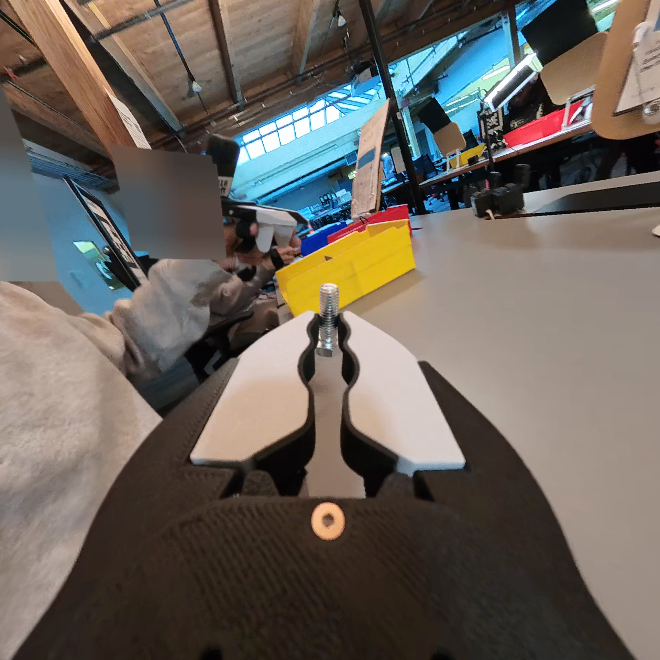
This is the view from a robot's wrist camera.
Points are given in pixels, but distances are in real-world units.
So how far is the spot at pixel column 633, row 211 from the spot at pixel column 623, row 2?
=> They're about 0.248 metres apart.
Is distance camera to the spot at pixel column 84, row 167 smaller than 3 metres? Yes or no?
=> no
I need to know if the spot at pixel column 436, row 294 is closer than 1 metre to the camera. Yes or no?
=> yes
